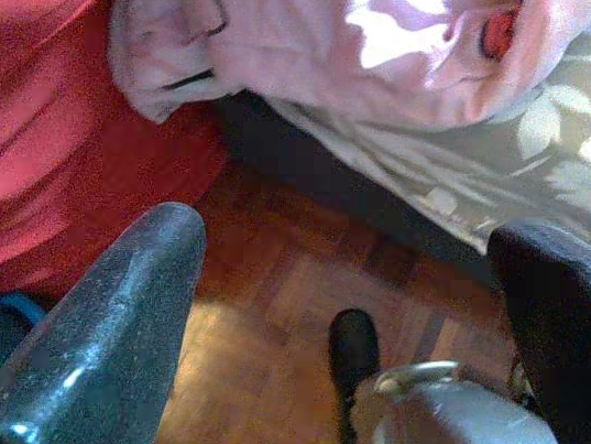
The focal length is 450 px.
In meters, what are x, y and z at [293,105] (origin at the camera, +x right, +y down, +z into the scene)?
(-0.002, -0.115, 0.429)

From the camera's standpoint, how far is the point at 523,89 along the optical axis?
252mm

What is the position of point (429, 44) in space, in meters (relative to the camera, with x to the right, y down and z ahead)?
(0.083, -0.110, 0.266)

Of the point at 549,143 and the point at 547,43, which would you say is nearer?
the point at 547,43

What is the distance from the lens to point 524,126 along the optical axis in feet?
1.015

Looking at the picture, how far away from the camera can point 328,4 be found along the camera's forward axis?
0.283m

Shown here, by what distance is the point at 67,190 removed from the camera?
1.388ft

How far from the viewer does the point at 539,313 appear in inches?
3.14

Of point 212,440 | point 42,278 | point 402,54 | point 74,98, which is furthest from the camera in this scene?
point 212,440

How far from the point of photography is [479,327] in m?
0.664

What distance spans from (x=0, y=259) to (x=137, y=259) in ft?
1.341

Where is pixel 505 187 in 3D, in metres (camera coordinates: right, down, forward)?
(0.183, -0.030, 0.373)

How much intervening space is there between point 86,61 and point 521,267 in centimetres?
40.2

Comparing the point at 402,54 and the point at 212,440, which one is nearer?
the point at 402,54

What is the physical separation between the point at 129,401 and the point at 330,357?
0.610m

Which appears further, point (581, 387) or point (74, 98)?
point (74, 98)

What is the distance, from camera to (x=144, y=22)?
374mm

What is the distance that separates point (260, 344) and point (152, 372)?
605 mm

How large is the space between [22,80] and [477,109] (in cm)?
31.9

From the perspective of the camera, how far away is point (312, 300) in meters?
0.673

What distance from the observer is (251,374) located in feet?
2.121

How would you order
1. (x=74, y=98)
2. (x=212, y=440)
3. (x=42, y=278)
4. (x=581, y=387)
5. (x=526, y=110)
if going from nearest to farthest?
(x=581, y=387) < (x=526, y=110) < (x=74, y=98) < (x=42, y=278) < (x=212, y=440)

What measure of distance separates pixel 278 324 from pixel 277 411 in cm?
12.0
